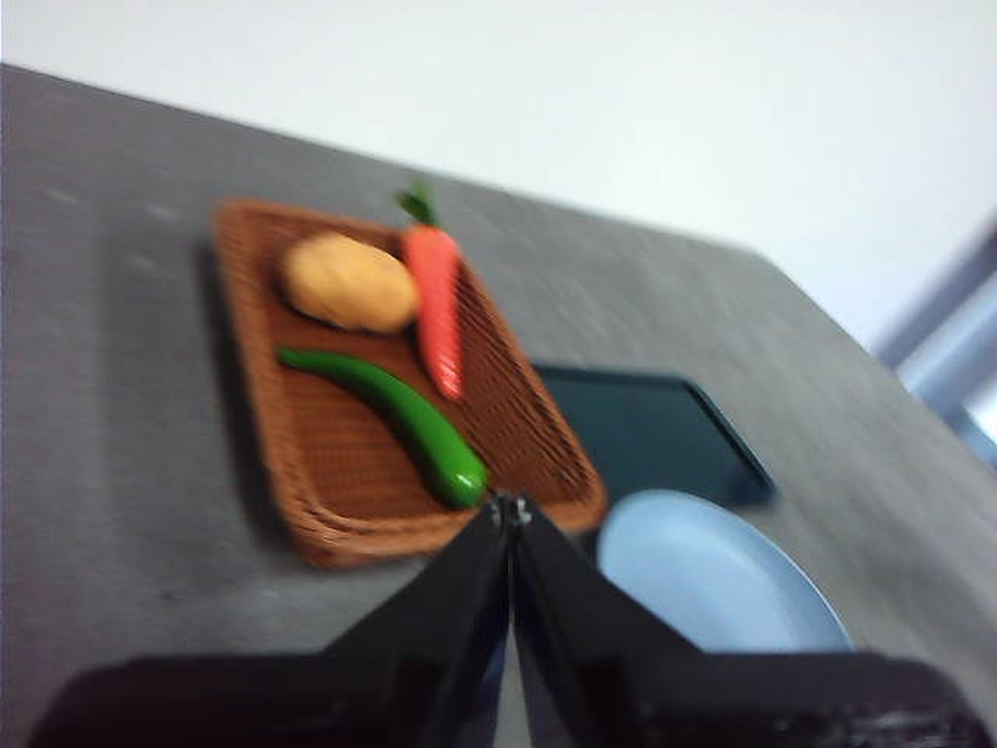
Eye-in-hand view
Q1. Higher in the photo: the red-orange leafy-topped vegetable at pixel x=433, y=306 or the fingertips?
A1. In the photo, the red-orange leafy-topped vegetable at pixel x=433, y=306 appears higher than the fingertips.

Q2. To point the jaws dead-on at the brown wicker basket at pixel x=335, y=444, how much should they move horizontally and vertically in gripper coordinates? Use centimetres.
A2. To line the gripper up with the brown wicker basket at pixel x=335, y=444 in its own frame, it should move 10.4 centimetres to the left and 11.6 centimetres down.

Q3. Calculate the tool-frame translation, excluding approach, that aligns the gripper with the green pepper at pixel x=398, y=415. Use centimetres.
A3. To line the gripper up with the green pepper at pixel x=398, y=415 in its own frame, it should move 7.0 centimetres to the left and 10.5 centimetres down.

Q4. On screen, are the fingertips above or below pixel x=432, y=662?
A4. The fingertips appear above pixel x=432, y=662 in the 2D image.

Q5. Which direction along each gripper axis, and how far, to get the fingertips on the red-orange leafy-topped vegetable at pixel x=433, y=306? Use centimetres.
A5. It's 5.6 centimetres to the left, 6.2 centimetres down and 38.6 centimetres forward.

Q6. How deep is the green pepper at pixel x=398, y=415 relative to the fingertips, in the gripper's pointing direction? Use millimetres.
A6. 287 millimetres or so.

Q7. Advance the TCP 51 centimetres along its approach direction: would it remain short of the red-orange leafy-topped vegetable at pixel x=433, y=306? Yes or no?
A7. no

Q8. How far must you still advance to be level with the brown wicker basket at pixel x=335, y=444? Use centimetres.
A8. About 26.7 centimetres, forward only.

